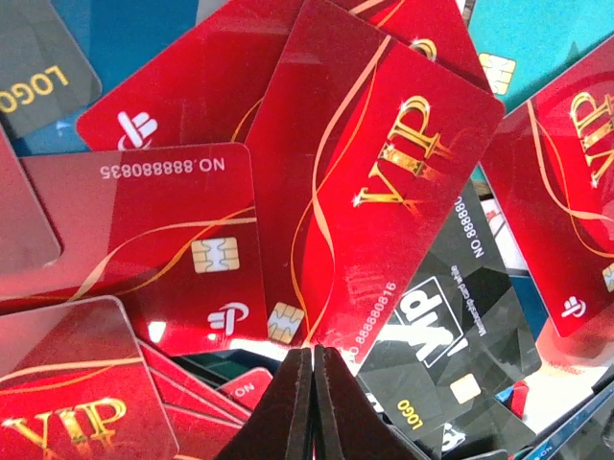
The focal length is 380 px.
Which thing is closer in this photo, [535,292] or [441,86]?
[441,86]

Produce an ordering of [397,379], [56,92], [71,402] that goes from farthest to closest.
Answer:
[397,379] > [71,402] > [56,92]

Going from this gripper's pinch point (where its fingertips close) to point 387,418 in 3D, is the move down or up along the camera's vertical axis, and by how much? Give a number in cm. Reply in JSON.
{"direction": "down", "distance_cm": 2.8}

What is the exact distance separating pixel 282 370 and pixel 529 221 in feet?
0.279

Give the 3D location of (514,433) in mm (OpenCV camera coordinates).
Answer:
(84, 83, 153)

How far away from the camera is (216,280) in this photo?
0.096 metres

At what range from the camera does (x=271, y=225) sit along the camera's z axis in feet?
0.307

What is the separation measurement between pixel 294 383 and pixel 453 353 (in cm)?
6.9

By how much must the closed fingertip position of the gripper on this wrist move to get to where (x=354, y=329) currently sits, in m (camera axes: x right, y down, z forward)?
(0.012, -0.007, 0.012)

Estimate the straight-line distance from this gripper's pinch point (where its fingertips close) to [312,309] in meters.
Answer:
0.016

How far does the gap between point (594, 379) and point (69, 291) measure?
7.53 inches

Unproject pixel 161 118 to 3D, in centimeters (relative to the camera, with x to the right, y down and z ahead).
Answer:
(-3.3, -2.5, 8.2)

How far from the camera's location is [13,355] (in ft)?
0.300

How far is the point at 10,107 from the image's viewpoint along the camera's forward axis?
7.7 cm

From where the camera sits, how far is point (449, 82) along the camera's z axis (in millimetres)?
89

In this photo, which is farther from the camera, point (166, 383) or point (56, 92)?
point (166, 383)

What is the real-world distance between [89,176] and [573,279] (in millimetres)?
146

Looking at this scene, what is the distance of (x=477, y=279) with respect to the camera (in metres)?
0.112

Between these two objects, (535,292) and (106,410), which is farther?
(535,292)

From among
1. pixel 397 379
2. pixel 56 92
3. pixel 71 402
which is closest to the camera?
pixel 56 92

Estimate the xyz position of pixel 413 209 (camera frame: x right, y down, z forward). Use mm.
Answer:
(27, -6, 98)

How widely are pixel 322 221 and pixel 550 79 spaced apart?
71 millimetres

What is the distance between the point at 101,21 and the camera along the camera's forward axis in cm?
7.5

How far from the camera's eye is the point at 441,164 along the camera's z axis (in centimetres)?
9.5

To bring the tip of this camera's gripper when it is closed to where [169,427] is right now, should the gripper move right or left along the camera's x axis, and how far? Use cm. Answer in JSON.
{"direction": "left", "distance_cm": 4.1}

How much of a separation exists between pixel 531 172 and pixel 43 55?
0.122 meters

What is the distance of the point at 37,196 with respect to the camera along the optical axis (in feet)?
0.270
